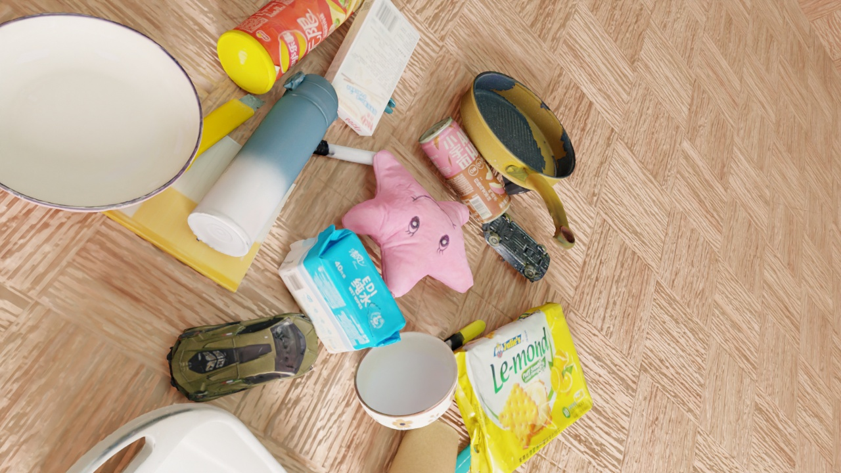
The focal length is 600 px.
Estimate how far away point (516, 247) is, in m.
0.854
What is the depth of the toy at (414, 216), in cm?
72.7
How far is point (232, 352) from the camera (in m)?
0.566
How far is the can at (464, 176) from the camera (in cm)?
82.3
